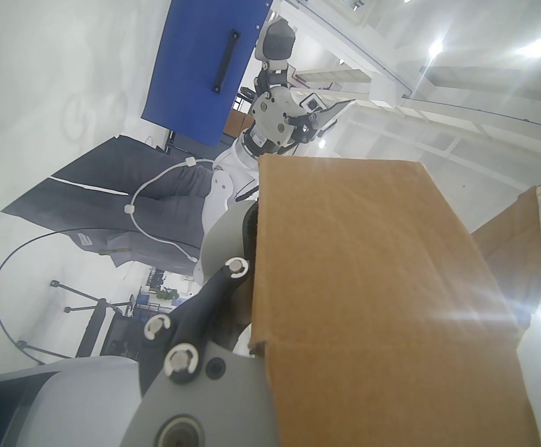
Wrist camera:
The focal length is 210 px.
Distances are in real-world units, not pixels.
As the crow flies, point (x=316, y=241) to point (x=407, y=114) is 7.31 m.
As the crow flies, point (x=96, y=81) to point (x=415, y=53) is 6.93 m.
As the crow flies, point (x=354, y=70) to point (x=44, y=270) is 7.50 m.
Along the camera's viewing axis, point (x=415, y=53) is 4.73 m out.
